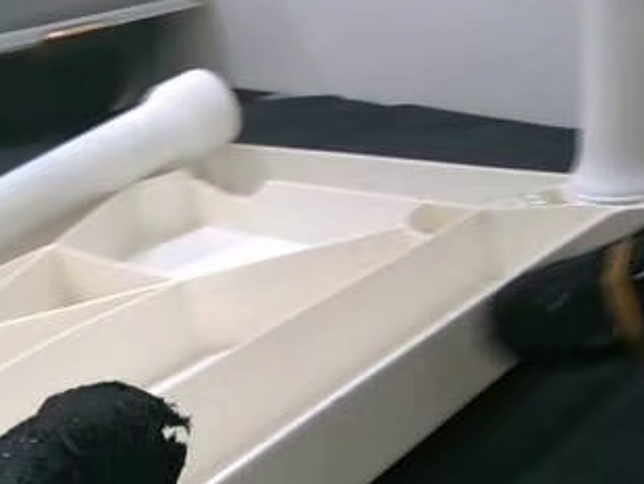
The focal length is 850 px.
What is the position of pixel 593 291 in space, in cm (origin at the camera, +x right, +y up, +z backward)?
(7.5, -1.4, -23.3)

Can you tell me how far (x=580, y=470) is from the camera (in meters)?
0.233

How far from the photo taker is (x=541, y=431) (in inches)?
9.98

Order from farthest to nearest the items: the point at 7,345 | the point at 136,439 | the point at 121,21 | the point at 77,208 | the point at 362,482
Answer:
the point at 121,21 → the point at 77,208 → the point at 7,345 → the point at 362,482 → the point at 136,439

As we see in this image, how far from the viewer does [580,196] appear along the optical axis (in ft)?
1.144

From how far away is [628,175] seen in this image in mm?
338

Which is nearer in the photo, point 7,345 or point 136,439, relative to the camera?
point 136,439

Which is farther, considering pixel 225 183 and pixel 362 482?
pixel 225 183

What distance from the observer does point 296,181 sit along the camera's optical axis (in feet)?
1.512

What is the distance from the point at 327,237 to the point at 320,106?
1.076 ft

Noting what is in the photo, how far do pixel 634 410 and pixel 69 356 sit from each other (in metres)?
0.192

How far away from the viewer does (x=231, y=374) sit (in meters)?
0.254

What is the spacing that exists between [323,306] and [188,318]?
2.79 inches

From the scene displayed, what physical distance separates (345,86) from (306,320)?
518mm

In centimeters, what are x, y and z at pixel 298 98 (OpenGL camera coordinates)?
(-2.3, 12.6, -78.0)

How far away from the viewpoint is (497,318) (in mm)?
266

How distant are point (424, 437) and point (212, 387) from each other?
0.218 feet

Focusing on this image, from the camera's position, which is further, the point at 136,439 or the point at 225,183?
the point at 225,183

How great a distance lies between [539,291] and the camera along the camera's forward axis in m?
0.253

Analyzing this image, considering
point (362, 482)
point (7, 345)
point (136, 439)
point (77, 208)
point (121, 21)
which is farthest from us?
point (121, 21)

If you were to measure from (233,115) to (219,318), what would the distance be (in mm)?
205

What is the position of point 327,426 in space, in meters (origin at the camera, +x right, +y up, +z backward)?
(0.001, -0.050, -0.223)

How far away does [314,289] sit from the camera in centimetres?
32.7
